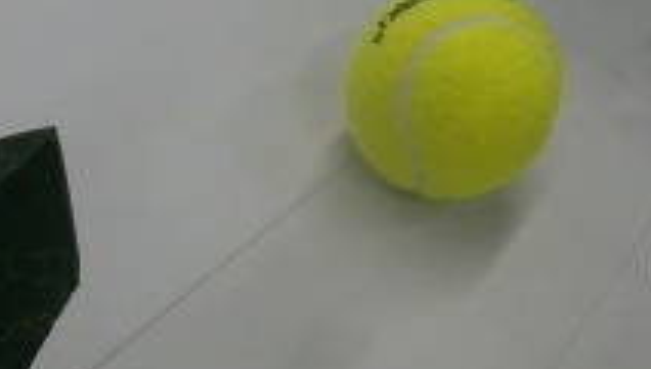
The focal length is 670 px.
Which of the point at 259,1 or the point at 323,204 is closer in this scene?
the point at 323,204

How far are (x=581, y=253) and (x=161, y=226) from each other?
140 millimetres

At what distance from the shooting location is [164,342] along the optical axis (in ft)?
0.581

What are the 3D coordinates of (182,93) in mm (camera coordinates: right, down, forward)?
(-49, -31, 232)

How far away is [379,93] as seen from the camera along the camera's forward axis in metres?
0.190

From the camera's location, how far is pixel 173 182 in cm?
20.9

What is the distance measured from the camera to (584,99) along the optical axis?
277mm

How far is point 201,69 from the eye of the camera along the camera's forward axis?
0.241 meters

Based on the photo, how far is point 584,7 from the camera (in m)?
0.318

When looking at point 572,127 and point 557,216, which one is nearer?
point 557,216

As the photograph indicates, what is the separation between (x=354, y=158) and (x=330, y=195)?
0.019 metres

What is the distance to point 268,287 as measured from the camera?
0.636 ft

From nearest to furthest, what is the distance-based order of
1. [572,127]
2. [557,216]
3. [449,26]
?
[449,26]
[557,216]
[572,127]

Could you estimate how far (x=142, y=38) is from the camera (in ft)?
0.801

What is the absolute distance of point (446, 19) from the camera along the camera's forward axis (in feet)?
0.607

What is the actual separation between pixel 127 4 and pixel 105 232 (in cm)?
10.1

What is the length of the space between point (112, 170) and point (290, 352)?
0.079m

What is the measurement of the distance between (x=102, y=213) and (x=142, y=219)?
0.012 metres

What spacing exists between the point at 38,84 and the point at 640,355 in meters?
0.213

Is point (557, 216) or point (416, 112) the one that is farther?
point (557, 216)

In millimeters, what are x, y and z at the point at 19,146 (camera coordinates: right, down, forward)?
(-40, -5, 87)

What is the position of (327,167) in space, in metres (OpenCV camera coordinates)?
(0.000, -0.005, 0.226)

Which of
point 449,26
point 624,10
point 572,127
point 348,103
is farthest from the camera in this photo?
point 624,10
